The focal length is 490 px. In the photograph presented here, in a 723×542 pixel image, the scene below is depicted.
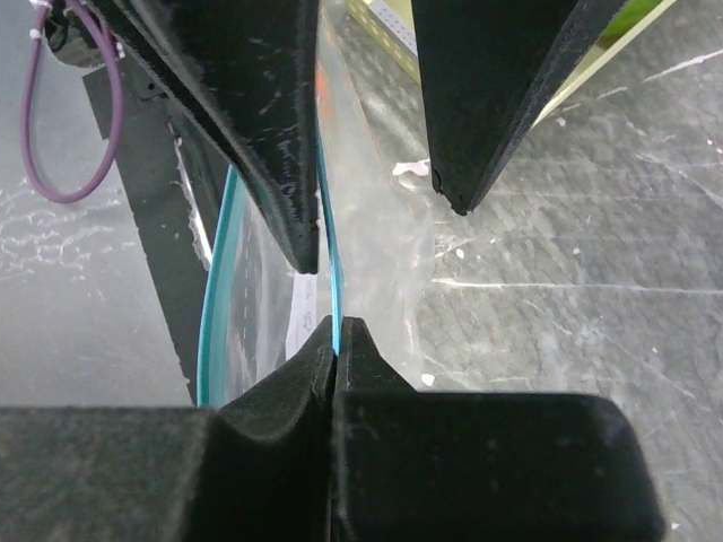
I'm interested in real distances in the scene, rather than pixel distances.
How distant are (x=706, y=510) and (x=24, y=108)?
66.9cm

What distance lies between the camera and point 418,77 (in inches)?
16.47

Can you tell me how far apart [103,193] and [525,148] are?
371mm

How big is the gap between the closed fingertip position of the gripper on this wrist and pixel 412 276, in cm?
26.4

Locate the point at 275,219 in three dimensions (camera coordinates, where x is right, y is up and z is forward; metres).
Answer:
(-0.018, 0.011, 0.103)

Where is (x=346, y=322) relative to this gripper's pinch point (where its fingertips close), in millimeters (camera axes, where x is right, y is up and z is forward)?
(1, 4, -14)

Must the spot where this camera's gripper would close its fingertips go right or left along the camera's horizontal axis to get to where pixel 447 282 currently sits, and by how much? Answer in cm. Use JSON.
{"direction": "right", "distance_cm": 7.7}

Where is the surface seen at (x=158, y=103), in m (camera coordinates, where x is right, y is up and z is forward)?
(-0.182, 0.150, 0.437)

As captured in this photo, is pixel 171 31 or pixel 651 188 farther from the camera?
pixel 651 188

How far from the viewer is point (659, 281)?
0.394m

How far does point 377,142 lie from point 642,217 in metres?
0.228

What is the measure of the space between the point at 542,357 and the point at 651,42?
0.937 feet

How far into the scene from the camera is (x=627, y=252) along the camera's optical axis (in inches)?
15.69

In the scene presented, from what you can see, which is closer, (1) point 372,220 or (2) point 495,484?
(2) point 495,484

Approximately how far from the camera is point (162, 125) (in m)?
0.434

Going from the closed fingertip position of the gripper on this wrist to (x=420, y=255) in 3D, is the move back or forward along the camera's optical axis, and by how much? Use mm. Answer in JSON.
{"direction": "forward", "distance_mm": 261}

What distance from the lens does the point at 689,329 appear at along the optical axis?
389 millimetres

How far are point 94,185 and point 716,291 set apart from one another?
20.08 inches

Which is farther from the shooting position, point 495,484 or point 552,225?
point 552,225

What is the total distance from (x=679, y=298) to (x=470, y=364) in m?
0.176

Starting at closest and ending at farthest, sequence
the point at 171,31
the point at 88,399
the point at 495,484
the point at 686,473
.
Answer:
the point at 495,484, the point at 171,31, the point at 686,473, the point at 88,399

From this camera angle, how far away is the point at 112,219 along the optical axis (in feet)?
1.410

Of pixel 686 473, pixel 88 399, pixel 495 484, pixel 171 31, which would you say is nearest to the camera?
pixel 495 484

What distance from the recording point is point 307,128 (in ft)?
0.252

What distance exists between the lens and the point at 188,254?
0.421 meters

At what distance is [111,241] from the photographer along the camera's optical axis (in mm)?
428

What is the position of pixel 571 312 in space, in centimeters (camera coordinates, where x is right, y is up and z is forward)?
(17.0, -3.4, 39.7)
